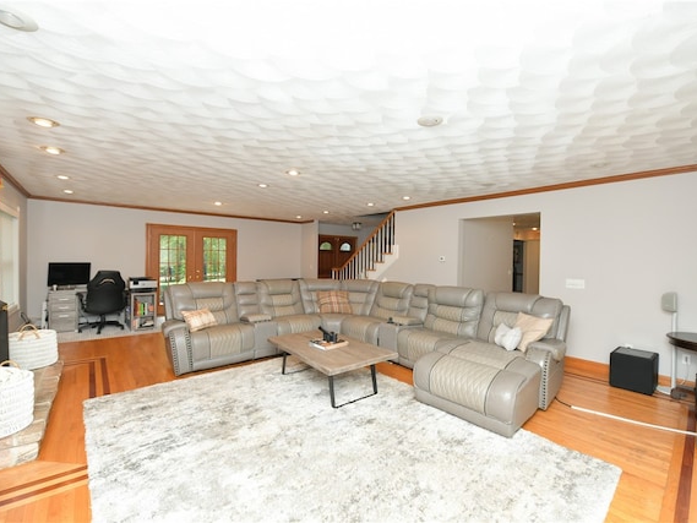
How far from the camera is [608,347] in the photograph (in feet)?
13.6

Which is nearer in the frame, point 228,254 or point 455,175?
point 455,175

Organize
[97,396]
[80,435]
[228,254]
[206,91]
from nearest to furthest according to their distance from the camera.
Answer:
[206,91]
[80,435]
[97,396]
[228,254]

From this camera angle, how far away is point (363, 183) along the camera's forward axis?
459cm

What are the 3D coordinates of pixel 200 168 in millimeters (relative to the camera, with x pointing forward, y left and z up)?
(3938, 1708, 1076)

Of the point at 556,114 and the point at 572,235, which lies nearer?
the point at 556,114

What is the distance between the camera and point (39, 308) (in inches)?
252

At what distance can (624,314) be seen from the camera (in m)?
4.00

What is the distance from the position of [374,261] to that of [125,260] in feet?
17.3

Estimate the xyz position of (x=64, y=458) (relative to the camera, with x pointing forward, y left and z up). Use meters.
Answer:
(2.41, 1.99, -1.38)

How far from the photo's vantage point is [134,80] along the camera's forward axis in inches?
78.2

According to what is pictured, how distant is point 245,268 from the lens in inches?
348

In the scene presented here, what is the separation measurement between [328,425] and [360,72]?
262 centimetres

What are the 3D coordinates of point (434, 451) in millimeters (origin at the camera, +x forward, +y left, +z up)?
(2436, -630, -1389)

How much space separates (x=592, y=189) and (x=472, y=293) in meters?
2.03

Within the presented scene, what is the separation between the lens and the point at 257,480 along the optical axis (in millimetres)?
2137

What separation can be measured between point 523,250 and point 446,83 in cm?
865

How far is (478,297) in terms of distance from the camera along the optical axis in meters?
4.25

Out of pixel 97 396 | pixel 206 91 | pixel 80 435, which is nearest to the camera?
pixel 206 91

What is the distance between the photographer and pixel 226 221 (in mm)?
8430

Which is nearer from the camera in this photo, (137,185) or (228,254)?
(137,185)

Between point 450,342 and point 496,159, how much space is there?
205 centimetres

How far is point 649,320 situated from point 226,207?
709 centimetres
